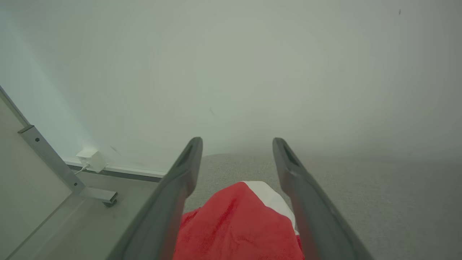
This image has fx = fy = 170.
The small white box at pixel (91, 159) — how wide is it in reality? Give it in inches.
3.6in.
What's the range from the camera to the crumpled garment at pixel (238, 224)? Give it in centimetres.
20.6cm.
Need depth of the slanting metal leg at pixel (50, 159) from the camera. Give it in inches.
23.0in.
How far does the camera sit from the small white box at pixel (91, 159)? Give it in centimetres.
68.0cm.
